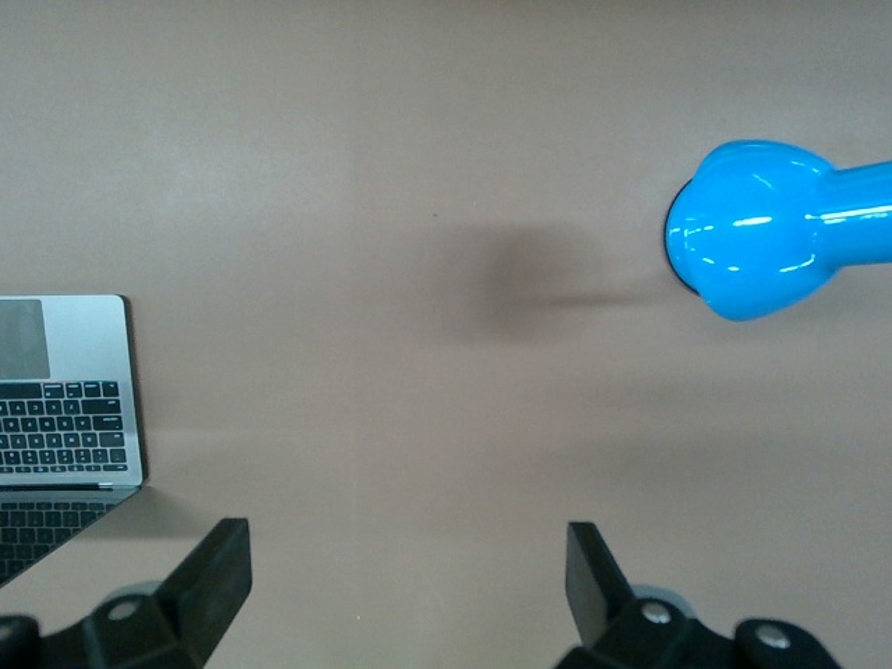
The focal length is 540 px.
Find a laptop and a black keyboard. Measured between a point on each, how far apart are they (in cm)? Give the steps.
Laptop: at (73, 463), depth ≈ 58.3 cm
Black keyboard: at (60, 428), depth ≈ 57.6 cm
Gap across the image ≈ 4.0 cm
Depth gap = 58.3 − 57.6 = 0.7 cm
Straight-line distance = √(gap across the image² + depth gap²) = √(4.0² + 0.7²) = 4.1 cm
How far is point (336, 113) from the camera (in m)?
0.543
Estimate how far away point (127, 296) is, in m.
0.565
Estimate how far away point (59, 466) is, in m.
0.583
